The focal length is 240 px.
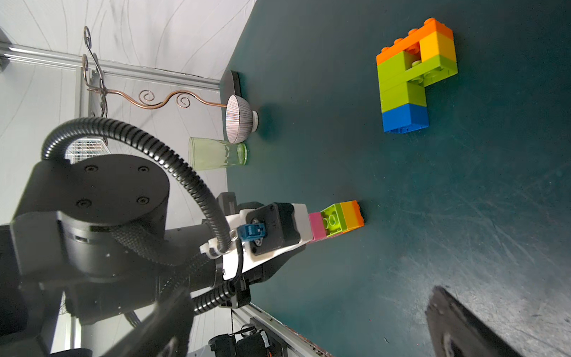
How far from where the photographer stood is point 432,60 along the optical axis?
0.193m

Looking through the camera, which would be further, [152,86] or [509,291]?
[152,86]

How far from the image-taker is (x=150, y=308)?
462 mm

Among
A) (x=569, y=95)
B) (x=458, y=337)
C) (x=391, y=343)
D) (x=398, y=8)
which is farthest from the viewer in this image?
(x=391, y=343)

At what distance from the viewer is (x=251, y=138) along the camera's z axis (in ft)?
2.135

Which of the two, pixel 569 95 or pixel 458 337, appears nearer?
pixel 458 337

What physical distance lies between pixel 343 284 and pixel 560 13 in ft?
1.100

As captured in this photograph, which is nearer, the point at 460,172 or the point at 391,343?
the point at 460,172

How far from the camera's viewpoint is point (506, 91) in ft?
0.562

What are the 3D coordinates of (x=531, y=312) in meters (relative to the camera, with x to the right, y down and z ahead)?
(0.182, 0.093, 0.166)

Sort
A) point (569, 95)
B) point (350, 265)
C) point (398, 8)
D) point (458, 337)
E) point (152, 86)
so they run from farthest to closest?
point (152, 86) > point (350, 265) > point (398, 8) > point (569, 95) > point (458, 337)

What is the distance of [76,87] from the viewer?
74.8 cm

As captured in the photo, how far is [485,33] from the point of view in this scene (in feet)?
0.593

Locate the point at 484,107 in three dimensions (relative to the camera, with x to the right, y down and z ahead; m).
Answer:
(0.168, -0.056, 0.184)

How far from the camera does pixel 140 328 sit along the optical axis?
0.275 feet

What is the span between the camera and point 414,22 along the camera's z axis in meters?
0.235

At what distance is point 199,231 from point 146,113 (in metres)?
0.759

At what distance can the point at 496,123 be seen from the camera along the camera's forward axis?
178 mm

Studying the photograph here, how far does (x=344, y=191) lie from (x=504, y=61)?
0.214 meters

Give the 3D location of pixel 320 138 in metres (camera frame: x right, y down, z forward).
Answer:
(0.059, -0.062, 0.384)

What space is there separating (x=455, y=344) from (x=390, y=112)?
0.653ft

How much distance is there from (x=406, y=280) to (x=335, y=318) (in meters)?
0.150

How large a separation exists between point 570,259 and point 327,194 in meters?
0.258
